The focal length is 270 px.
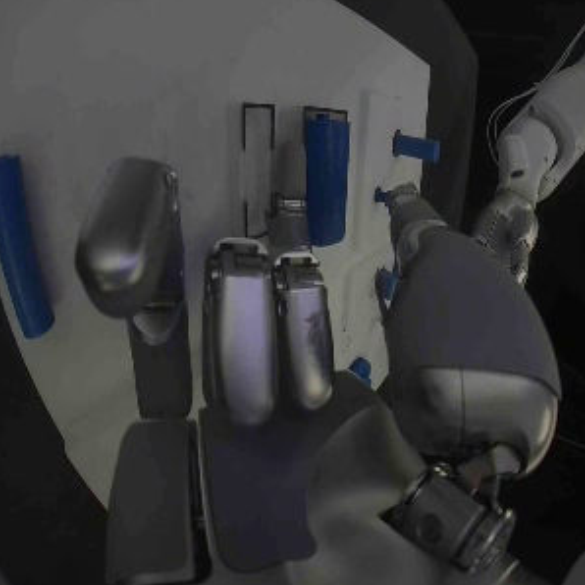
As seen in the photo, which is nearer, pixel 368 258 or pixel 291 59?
pixel 291 59

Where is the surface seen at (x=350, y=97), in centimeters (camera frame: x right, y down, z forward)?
(4.1, -11.5, 16.7)

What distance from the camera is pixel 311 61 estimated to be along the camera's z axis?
0.136 metres

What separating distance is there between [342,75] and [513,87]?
119.4 centimetres

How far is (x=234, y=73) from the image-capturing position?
0.110m

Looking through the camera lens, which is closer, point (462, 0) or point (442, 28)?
point (442, 28)

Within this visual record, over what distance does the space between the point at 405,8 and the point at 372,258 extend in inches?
8.53

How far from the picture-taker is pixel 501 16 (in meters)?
0.635

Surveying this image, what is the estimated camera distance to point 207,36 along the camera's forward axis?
94 millimetres

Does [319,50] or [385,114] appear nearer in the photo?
[319,50]

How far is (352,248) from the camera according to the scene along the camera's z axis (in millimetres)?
227

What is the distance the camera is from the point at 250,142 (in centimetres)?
12.0

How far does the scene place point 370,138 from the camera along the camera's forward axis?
19.1 centimetres

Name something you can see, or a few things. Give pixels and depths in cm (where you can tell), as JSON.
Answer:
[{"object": "blue bar", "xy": [324, 173], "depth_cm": 13.5}, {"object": "board", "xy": [16, 242]}]

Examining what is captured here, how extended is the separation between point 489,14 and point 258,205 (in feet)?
4.595

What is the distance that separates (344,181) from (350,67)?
0.266 feet

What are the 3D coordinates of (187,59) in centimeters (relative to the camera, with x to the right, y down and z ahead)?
(-5.0, -7.9, 9.3)

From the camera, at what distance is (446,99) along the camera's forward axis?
31.2 cm
